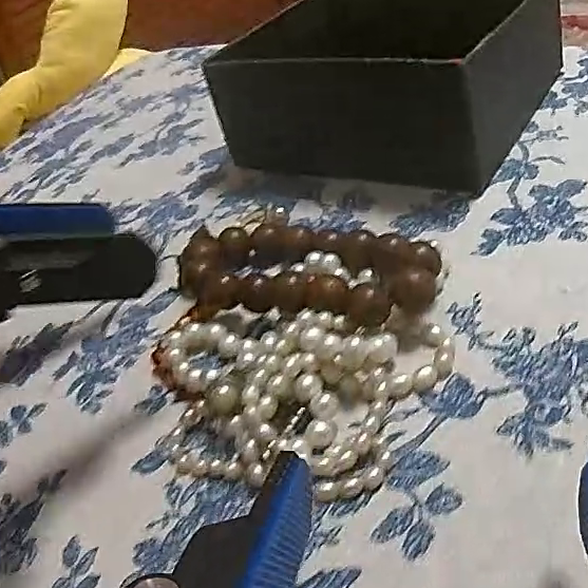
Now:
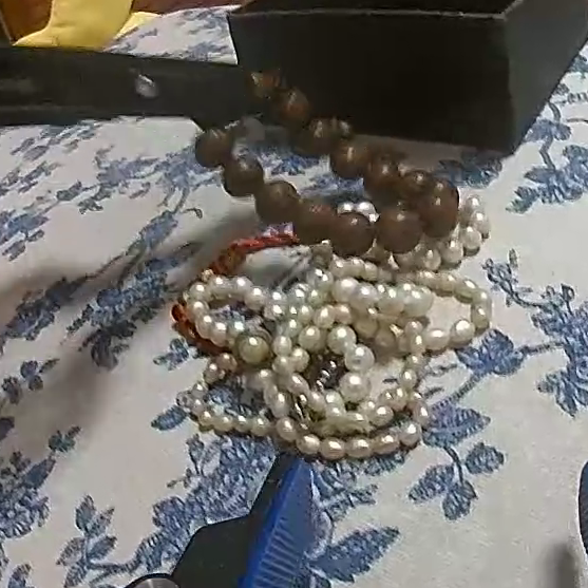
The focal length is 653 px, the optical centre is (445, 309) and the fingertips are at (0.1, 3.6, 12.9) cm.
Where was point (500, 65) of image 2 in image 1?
[463, 110]
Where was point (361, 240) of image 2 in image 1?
[328, 290]
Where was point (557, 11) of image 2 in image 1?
[525, 50]
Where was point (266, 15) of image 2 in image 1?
[240, 63]
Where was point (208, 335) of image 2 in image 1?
[184, 381]
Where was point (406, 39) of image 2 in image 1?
[374, 88]
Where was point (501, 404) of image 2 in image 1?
[461, 447]
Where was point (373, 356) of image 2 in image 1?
[338, 402]
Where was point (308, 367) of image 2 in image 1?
[276, 415]
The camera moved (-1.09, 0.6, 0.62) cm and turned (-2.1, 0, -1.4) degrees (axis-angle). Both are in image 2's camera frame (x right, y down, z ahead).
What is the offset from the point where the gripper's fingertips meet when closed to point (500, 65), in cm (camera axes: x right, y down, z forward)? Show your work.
Same point in image 1: (463, 110)
Lens distortion: too large to triangulate
Estimated depth ≈ 21.7 cm
Right of the camera ≈ 2.0 cm
Down from the camera ≈ -8.5 cm
From the fingertips = (right, down, depth) - fingertips = (2.0, -8.5, 21.7) - (0.1, 3.6, 12.9) = (1.9, -12.1, 8.8) cm
Would the fingertips close on that exact spot? no
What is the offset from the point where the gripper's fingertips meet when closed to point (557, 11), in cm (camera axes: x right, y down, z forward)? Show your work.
Same point in image 1: (525, 50)
Lens distortion: too large to triangulate
Estimated depth ≈ 25.5 cm
Right of the camera ≈ 4.8 cm
Down from the camera ≈ -12.7 cm
From the fingertips = (right, down, depth) - fingertips = (4.8, -12.7, 25.5) - (0.1, 3.6, 12.9) = (4.7, -16.3, 12.6) cm
Would the fingertips close on that exact spot? no
